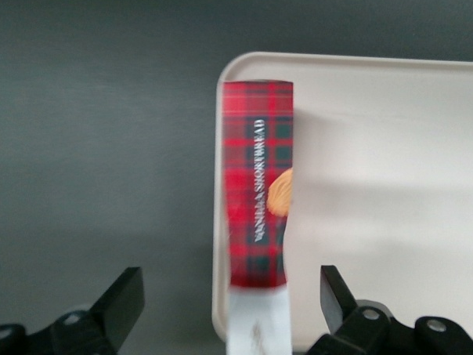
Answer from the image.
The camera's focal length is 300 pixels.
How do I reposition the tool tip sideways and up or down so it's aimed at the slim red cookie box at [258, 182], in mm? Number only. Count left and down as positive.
-16, -43

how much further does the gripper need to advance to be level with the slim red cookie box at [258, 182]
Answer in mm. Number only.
20

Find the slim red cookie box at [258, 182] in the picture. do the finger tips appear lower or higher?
lower

